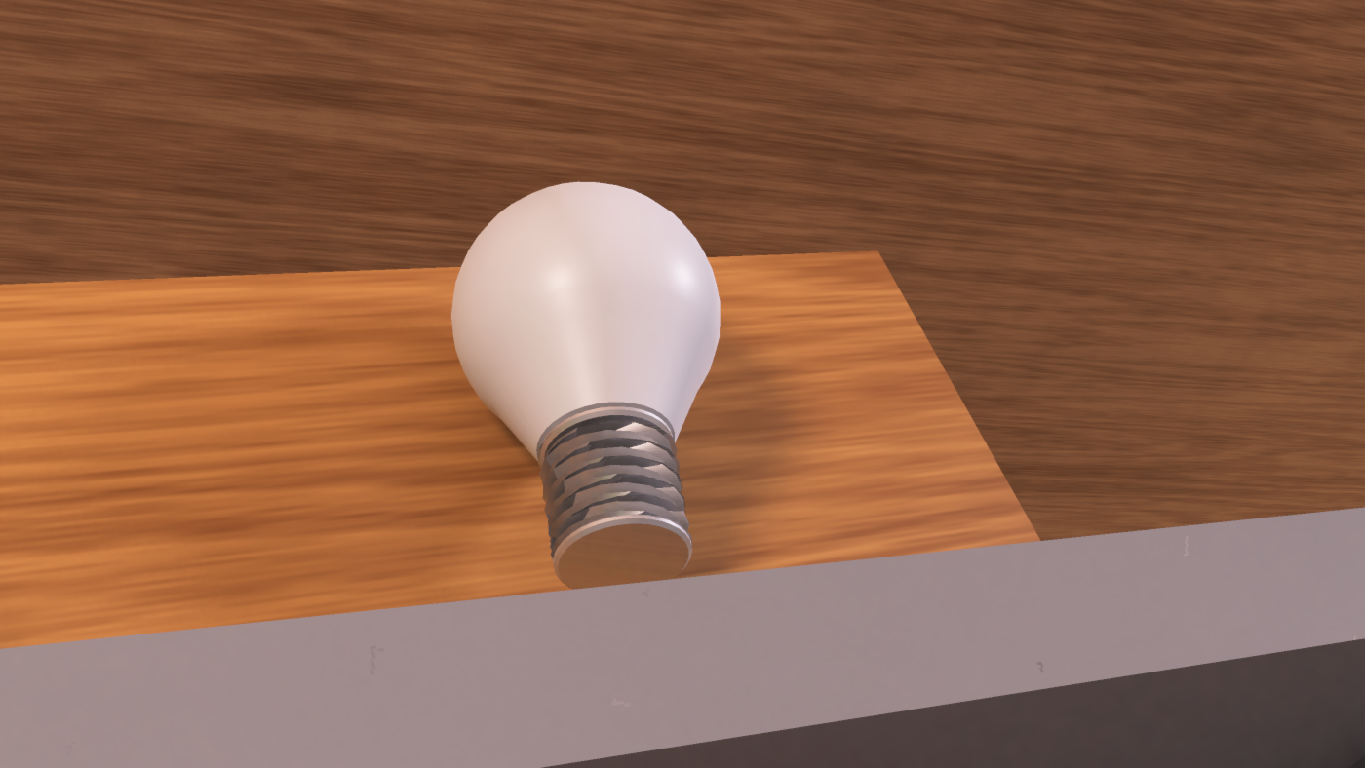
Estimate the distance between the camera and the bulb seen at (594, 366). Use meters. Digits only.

0.236

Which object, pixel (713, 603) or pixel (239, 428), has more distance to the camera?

pixel (239, 428)

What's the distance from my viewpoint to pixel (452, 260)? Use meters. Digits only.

0.686

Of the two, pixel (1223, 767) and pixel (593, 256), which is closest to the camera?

pixel (1223, 767)

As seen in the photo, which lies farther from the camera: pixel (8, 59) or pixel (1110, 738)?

pixel (8, 59)

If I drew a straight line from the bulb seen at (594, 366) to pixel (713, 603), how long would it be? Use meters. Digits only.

0.084

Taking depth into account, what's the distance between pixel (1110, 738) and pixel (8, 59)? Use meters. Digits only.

0.461

